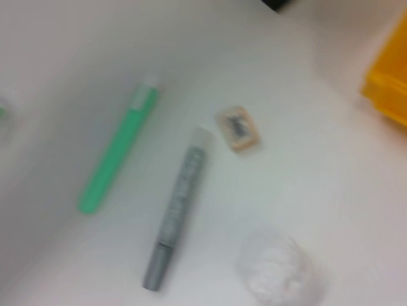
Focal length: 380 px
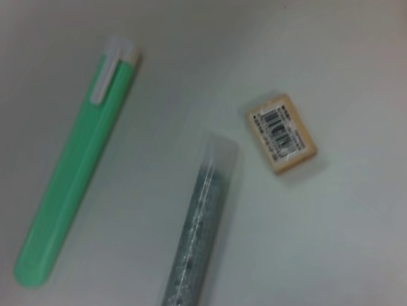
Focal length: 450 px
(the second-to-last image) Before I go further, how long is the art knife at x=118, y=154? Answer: ~13 cm
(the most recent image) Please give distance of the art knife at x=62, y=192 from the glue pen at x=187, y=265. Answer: ~7 cm
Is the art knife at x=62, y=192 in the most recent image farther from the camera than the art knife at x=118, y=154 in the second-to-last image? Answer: no
